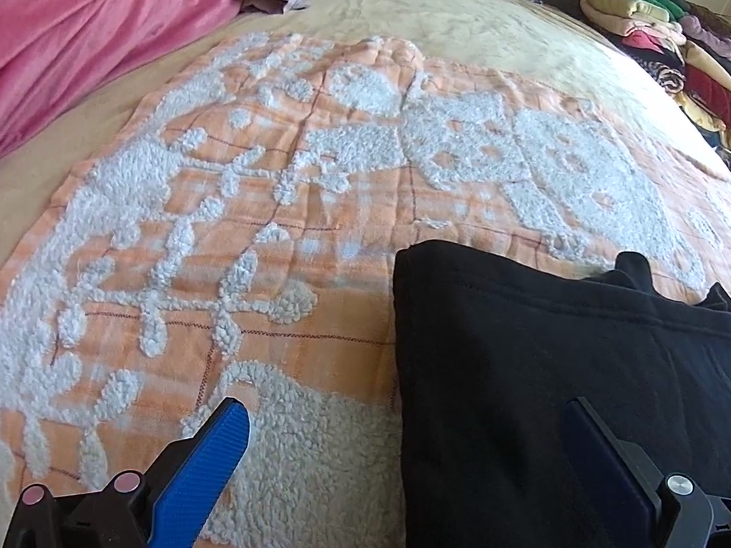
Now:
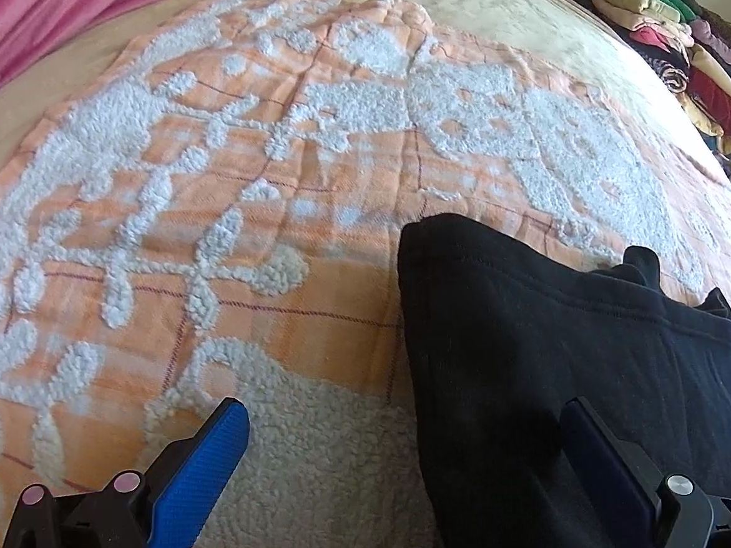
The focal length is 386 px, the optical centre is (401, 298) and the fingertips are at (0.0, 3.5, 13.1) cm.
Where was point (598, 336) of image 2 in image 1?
[583, 339]
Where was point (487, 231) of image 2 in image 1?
[470, 252]
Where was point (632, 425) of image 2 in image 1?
[623, 420]
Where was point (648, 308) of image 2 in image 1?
[637, 308]
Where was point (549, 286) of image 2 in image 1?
[532, 296]
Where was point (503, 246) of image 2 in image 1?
[483, 263]
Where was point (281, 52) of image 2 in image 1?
[281, 102]
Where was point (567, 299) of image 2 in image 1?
[552, 307]
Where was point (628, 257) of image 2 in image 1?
[619, 263]
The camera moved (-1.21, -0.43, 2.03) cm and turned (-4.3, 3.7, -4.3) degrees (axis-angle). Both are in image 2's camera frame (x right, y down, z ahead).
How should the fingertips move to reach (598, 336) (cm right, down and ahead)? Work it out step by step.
Match in image 1: (583, 339)
Lens distortion: noticeable, but triangulation still works here
With the camera's turn undone = (583, 339) rotated by (4.3, -3.7, 4.3) degrees = (550, 321)
Parallax in x = 550 - 598 = -48 px
Pixels from centre = 550 - 401 = 149 px
Depth = (focal length * move right - pixels from centre * move ahead) / parallax = (386 * (-1.21) - 149 * 2.03) / (-48) = (-467.06 - 302.47) / (-48) = -769.53 / (-48) = 16.0 cm
Right of the camera ~ 9.0 cm
Down from the camera ~ 1.7 cm
From the fingertips = (right, down, depth) - fingertips = (9.0, 1.7, 16.0) - (0.0, 3.5, 13.1) = (9.0, -1.8, 2.9) cm
Would closing now pinch that exact spot? no
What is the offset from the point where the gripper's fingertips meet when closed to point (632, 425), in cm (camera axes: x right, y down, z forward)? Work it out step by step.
Match in image 1: (623, 420)
Lens distortion: too large to triangulate
Depth by eye ~ 13.6 cm
Right of the camera ~ 9.8 cm
Down from the camera ~ 5.4 cm
From the fingertips = (right, down, depth) - fingertips = (9.8, 5.4, 13.6) - (0.0, 3.5, 13.1) = (9.8, 1.9, 0.5) cm
Would closing now pinch that exact spot? no
